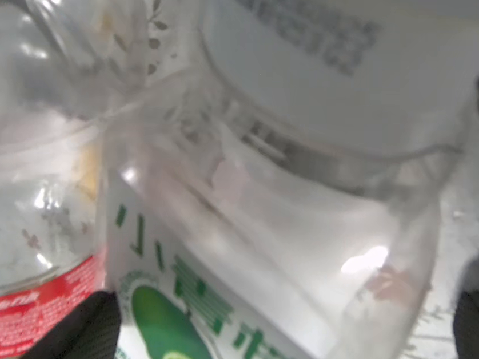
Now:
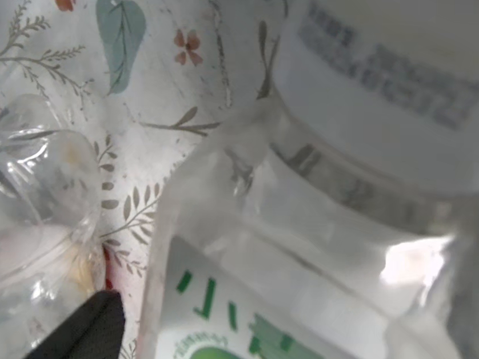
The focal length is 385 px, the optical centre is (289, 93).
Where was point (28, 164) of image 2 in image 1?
[58, 0]
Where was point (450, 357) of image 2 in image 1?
moved
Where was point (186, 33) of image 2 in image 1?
out of view
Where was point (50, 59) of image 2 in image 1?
out of view
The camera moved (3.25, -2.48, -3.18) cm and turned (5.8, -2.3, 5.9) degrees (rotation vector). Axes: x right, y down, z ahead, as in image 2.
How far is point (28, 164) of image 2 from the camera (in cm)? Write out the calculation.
In image 1: (58, 0)
Lens distortion: small, but non-square pixels can throw off triangulation
Estimated depth ≈ 11.5 cm
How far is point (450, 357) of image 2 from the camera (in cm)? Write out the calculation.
In image 1: it moved, so can't triangulate
Estimated depth ≈ 6.5 cm
